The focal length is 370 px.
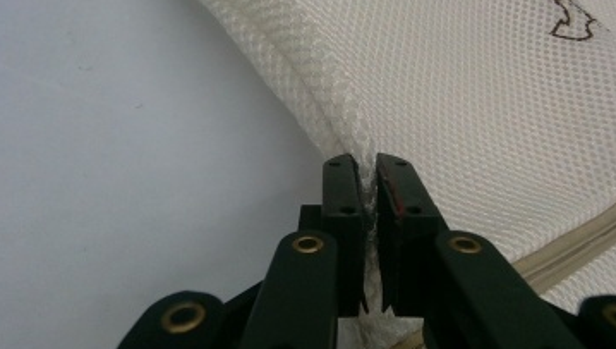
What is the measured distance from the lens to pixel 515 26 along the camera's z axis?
20.4 centimetres

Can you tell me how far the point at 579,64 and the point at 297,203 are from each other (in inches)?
7.00

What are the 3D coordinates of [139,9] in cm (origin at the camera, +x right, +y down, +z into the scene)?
(-8.2, -8.1, 18.4)

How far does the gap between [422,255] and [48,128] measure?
14.5 cm

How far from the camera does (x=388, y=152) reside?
159 mm

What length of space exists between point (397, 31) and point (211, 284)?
0.493 ft

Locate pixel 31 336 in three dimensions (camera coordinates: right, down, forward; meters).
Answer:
(-0.080, 0.047, 0.112)

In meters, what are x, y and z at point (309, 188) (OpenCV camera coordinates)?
(0.001, 0.005, 0.145)

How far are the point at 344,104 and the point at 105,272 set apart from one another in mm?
94

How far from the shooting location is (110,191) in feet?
0.446

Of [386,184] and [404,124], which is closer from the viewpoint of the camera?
[386,184]

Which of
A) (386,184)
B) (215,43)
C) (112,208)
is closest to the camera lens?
(386,184)

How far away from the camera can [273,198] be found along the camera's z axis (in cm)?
14.2

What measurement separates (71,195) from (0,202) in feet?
0.069

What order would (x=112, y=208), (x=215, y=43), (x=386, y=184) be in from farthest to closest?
1. (x=215, y=43)
2. (x=112, y=208)
3. (x=386, y=184)

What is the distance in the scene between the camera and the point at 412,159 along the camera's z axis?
0.160 meters

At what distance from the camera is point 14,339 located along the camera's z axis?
0.111 meters

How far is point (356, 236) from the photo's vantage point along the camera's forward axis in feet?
0.260

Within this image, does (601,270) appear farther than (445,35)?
No

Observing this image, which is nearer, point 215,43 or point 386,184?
point 386,184

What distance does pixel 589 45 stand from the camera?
0.201m

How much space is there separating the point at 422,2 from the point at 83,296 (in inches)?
8.10

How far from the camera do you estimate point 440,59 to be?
0.616ft
